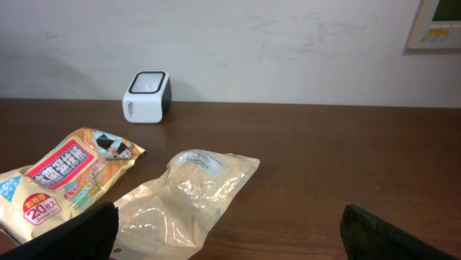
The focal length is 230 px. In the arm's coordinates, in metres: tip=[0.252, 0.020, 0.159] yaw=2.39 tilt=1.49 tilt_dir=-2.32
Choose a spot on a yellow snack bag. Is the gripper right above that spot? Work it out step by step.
Yellow snack bag: at (52, 188)
Where the gripper would land: below the image
Offset right in the image ≈ -0.234 m
Offset up in the image ≈ 0.158 m
Image right, in the arm's axes = (cos(yaw), sin(yaw)) = (cos(2.39), sin(2.39)) = (-0.731, 0.683)
Image up, in the arm's axes = (-sin(yaw), cos(yaw)) = (-0.683, -0.731)
Move = offset right · image right + offset up · image up = -0.234 · (-0.731, 0.683) + 0.158 · (-0.683, -0.731) = (0.063, -0.275) m
Goal = tip + move = (0.252, 0.020) + (0.063, -0.275) = (0.315, -0.255) m
Length of the move = √(0.063² + (-0.275)²) = 0.282 m
Lined up (within 0.02 m)? 0.282 ≥ 0.02, so no
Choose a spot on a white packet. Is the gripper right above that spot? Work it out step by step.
White packet: at (171, 209)
Where the gripper would land: below the image
Offset right in the image ≈ -0.075 m
Offset up in the image ≈ 0.137 m
Image right, in the arm's axes = (cos(yaw), sin(yaw)) = (cos(2.39), sin(2.39)) = (-0.731, 0.683)
Image up, in the arm's axes = (-sin(yaw), cos(yaw)) = (-0.683, -0.731)
Move = offset right · image right + offset up · image up = -0.075 · (-0.731, 0.683) + 0.137 · (-0.683, -0.731) = (-0.039, -0.151) m
Goal = tip + move = (0.252, 0.020) + (-0.039, -0.151) = (0.213, -0.131) m
Length of the move = √((-0.039)² + (-0.151)²) = 0.156 m
Lined up (within 0.02 m)? 0.156 ≥ 0.02, so no
